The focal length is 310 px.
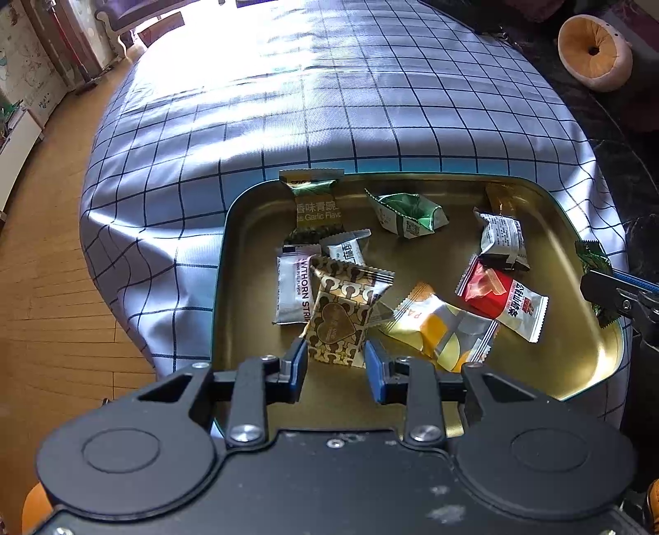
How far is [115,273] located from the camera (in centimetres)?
25.5

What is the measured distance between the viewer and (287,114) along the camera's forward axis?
0.282 metres

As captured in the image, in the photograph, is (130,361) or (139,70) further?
(130,361)

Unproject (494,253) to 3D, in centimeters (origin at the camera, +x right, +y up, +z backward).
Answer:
(13.0, 1.4, -23.3)

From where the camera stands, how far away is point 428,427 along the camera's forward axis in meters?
0.061

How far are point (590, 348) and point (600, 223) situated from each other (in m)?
0.141

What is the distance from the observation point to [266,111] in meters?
0.285

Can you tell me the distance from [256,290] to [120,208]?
180 mm

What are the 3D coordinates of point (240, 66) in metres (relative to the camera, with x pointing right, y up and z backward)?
(-0.128, 0.265, -0.322)

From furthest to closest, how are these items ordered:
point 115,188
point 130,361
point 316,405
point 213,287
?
point 130,361, point 115,188, point 213,287, point 316,405

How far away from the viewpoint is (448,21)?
0.376m

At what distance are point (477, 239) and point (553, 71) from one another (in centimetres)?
107.7

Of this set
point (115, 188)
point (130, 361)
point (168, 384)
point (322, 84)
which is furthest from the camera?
point (130, 361)

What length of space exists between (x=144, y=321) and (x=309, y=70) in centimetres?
32.1

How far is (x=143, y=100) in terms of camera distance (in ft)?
1.006

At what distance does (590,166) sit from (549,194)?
11.2 cm

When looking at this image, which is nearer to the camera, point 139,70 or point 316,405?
point 316,405

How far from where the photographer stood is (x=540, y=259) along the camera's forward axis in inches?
9.63

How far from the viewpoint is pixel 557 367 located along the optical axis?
0.196 metres

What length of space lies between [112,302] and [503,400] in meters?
0.360

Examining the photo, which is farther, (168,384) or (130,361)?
(130,361)

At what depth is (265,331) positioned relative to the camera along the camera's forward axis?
21.6 cm

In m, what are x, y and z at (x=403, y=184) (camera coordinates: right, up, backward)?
(0.058, 0.076, -0.260)
